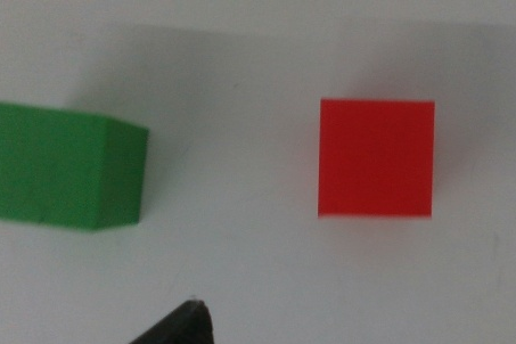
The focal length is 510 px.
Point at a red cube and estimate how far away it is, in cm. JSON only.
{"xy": [376, 157], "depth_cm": 21.8}
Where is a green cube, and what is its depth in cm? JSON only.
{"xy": [60, 166], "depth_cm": 22.2}
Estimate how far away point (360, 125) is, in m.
0.219
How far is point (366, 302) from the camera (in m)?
0.272
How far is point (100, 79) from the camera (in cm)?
27.2
